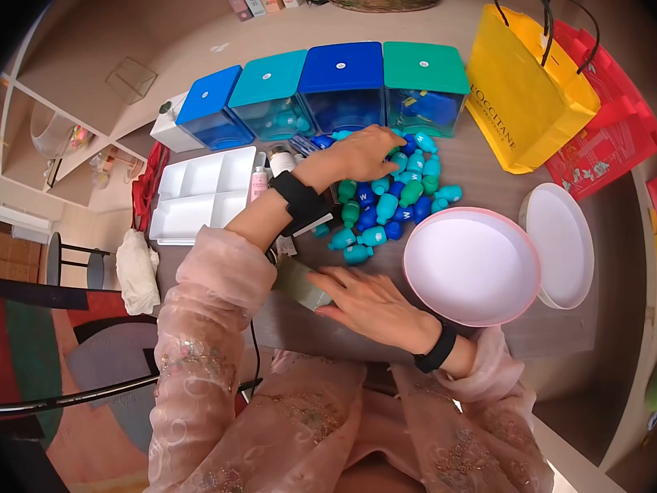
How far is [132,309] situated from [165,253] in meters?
0.144

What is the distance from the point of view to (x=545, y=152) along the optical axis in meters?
0.240

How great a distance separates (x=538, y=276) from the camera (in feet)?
0.840

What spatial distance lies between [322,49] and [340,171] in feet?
0.830

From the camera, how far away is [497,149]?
1.112 feet

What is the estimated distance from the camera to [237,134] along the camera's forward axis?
450mm

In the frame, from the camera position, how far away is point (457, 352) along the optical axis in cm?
26.1

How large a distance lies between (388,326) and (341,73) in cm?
34.3

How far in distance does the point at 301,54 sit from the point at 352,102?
0.434 feet

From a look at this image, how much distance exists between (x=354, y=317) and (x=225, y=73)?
1.540 feet

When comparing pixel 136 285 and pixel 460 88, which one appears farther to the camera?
pixel 136 285

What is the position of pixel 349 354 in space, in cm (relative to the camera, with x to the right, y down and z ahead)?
(3.1, 16.7, 36.7)

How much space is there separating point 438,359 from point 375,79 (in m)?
0.363

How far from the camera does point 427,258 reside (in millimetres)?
351

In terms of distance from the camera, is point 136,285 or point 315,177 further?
point 136,285

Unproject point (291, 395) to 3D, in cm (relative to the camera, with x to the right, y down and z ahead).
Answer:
(-4.0, 15.4, 22.8)

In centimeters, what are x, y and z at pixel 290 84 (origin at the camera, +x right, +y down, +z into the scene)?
(-5.9, -24.2, 31.9)

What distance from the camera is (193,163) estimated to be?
1.448 feet

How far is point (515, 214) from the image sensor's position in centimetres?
32.6

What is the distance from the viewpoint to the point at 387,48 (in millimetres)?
295
